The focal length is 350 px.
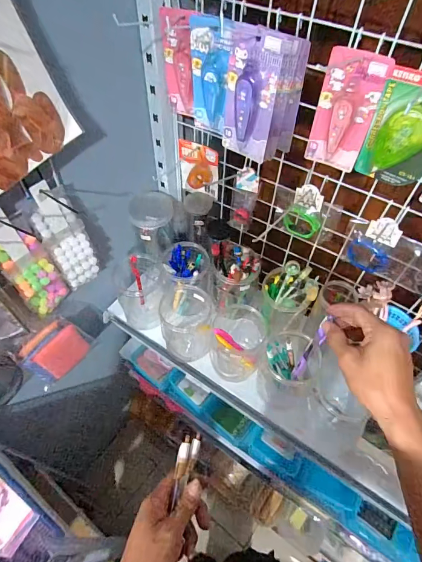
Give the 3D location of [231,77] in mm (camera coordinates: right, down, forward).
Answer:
(26, -265, 458)

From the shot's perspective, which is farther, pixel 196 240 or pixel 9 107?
pixel 196 240

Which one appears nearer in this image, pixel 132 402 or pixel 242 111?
pixel 242 111

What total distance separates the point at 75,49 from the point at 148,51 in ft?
0.395

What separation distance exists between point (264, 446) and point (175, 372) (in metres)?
0.263

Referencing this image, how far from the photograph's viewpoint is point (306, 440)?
66.4 cm

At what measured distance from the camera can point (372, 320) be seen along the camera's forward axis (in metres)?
0.400

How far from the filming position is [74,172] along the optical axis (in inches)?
22.75

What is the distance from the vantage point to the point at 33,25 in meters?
0.417

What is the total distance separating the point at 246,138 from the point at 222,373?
0.430 metres

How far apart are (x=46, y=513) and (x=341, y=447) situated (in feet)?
1.717

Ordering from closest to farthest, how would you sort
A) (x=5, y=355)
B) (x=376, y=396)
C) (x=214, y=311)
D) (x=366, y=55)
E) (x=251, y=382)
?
(x=376, y=396) → (x=366, y=55) → (x=5, y=355) → (x=251, y=382) → (x=214, y=311)

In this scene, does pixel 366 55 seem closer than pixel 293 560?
Yes

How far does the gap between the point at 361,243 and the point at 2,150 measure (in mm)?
545

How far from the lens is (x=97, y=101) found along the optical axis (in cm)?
54.6

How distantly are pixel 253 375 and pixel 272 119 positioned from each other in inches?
17.76

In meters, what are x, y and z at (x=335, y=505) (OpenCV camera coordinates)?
(0.273, 0.491, 0.770)

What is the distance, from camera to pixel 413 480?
36.1 centimetres

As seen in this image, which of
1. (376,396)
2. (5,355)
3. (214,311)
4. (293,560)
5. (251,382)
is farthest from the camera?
(293,560)

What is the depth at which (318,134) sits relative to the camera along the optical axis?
1.696 feet

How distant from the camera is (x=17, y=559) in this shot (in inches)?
21.98

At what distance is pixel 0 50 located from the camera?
1.210 feet

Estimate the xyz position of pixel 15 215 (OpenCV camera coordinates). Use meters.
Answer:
(-0.284, -0.095, 0.511)
